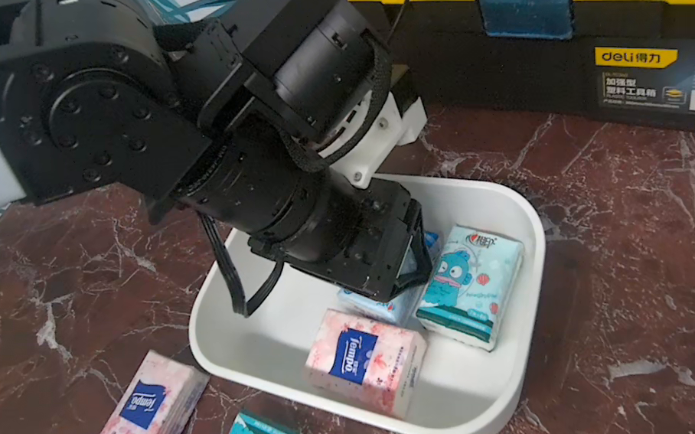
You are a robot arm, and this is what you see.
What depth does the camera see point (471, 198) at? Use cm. about 36.8 centimetres
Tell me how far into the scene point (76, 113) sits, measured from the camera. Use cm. about 19.9 centimetres
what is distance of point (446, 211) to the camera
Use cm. about 39.1 centimetres
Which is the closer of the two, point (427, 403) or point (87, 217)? point (427, 403)
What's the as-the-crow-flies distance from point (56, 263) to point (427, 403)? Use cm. about 46.3 centimetres
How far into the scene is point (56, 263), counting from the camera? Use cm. about 61.1 centimetres
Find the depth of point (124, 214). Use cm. about 61.2 centimetres
